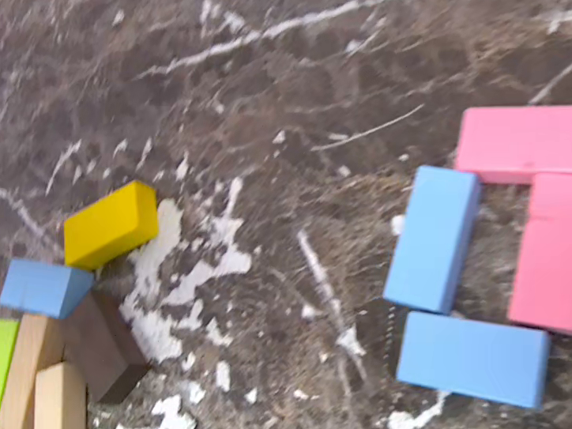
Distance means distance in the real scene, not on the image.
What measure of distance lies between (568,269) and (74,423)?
0.287 meters

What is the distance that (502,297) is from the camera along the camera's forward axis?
217 millimetres

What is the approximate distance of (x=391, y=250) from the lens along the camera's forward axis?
258 mm

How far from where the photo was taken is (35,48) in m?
0.501

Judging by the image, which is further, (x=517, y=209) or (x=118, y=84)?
(x=118, y=84)

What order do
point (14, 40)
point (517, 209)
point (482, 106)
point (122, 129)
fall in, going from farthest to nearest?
point (14, 40) → point (122, 129) → point (482, 106) → point (517, 209)

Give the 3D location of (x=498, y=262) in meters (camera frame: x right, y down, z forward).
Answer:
(0.095, 0.019, 0.223)

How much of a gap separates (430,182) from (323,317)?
83 millimetres

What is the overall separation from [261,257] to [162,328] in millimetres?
74

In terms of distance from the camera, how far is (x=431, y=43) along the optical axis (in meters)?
0.282

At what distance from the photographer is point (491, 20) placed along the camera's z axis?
26.5 centimetres

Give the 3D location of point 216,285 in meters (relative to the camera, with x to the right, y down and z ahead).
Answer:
(-0.036, 0.039, 0.317)

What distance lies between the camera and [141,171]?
384mm

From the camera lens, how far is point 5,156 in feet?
1.571

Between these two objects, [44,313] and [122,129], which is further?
[122,129]

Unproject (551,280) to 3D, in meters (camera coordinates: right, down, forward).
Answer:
(0.105, 0.023, 0.193)

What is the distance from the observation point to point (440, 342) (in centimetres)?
21.3

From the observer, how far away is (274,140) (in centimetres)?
32.5

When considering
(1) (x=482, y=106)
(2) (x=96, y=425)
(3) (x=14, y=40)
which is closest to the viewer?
(1) (x=482, y=106)

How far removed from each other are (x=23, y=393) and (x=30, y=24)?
29.1 centimetres

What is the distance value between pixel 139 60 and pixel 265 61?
112mm

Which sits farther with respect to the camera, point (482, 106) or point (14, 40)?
point (14, 40)

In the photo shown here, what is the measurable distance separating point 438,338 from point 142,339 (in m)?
0.191
